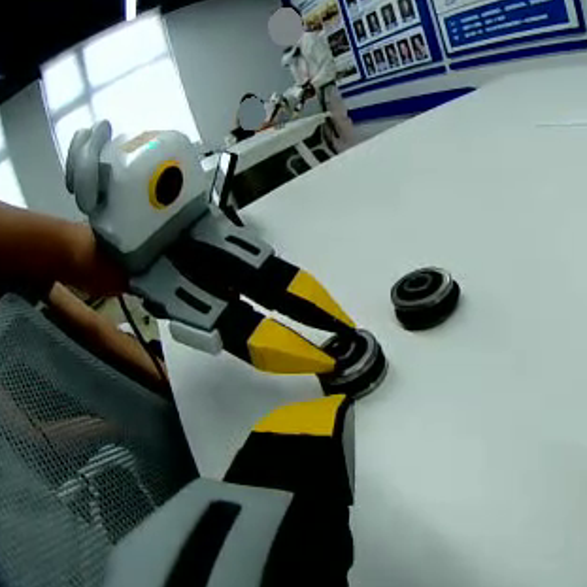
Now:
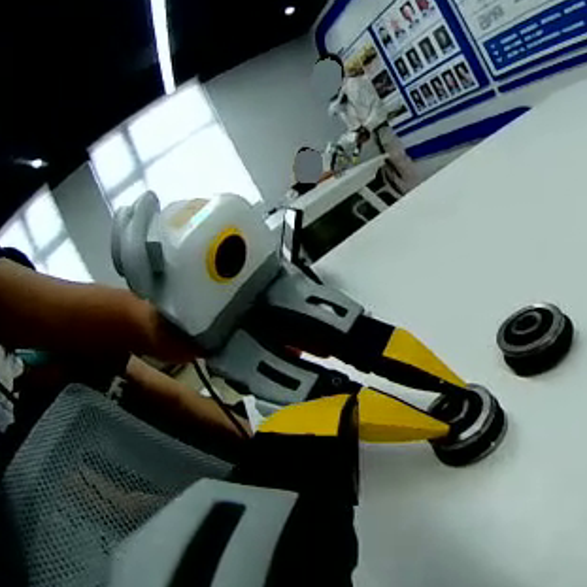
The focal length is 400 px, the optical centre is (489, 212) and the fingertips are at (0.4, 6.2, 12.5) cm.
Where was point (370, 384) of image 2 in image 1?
[273, 316]
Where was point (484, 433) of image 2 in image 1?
[365, 373]
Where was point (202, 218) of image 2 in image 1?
[149, 147]
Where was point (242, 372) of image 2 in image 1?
[160, 294]
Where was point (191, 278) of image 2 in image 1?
[133, 199]
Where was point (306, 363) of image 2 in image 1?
[218, 292]
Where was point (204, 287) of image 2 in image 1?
[142, 210]
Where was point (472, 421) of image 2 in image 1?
[356, 361]
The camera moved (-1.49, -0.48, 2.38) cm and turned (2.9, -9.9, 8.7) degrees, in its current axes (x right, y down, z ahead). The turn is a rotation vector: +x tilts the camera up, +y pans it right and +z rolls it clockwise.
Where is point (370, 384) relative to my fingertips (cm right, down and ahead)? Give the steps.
In image 1: (273, 316)
Lens distortion: too large to triangulate
Depth by eye ≈ 27.4 cm
Right of the camera ≈ -8.9 cm
Down from the camera ≈ 13.0 cm
Offset = (right, down, depth) − fingertips = (-8.9, 13.0, 27.4) − (0.4, 6.2, 12.5) = (-9.3, 6.8, 14.9) cm
Would the fingertips close on that exact spot? no
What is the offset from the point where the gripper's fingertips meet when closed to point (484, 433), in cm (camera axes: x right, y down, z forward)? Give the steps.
In image 1: (365, 373)
Lens distortion: too large to triangulate
Depth by eye ≈ 16.7 cm
Right of the camera ≈ -0.2 cm
Down from the camera ≈ 10.3 cm
Offset = (right, down, depth) − fingertips = (-0.2, 10.3, 16.7) − (0.4, 6.2, 12.5) = (-0.6, 4.1, 4.2) cm
Would the fingertips close on that exact spot? no
